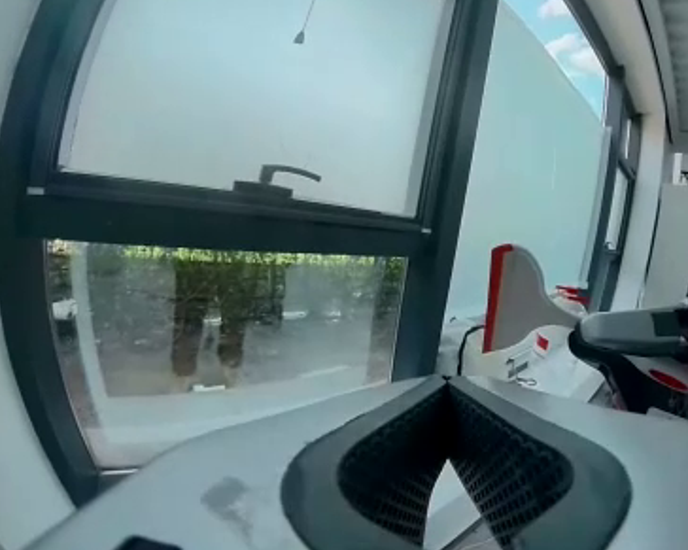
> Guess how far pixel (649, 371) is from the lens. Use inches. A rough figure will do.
~5 in
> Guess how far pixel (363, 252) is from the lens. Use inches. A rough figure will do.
~28 in
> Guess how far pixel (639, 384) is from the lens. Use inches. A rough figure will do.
~6 in
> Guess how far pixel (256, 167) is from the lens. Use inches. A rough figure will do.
~23 in
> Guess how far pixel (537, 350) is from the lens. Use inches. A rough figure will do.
~46 in
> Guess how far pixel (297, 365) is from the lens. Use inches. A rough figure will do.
~33 in
